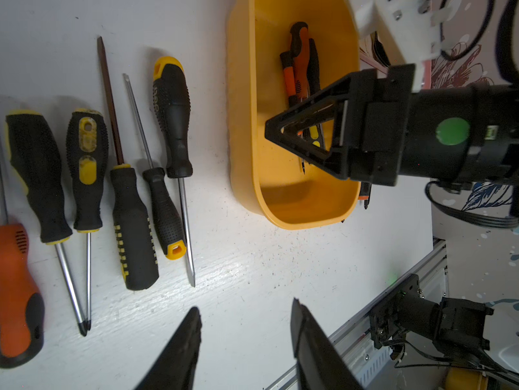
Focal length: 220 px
Between the brown-handled screwdriver at pixel (132,225) and the yellow box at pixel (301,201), which lies closer to the gripper fingers? -> brown-handled screwdriver
Current distance from fingertips to the orange screwdriver handle at pixel (15,306)? [inches] Leave out the unit. -> 5.9
